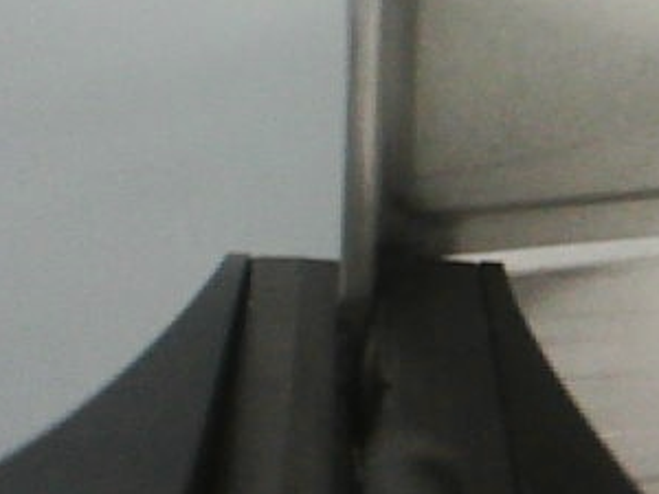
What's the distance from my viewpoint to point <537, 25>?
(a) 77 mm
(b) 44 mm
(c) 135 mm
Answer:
c
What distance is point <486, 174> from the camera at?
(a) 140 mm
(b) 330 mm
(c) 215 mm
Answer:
a
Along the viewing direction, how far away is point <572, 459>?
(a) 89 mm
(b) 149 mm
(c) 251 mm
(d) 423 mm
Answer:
a
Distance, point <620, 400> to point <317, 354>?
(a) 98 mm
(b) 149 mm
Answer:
a
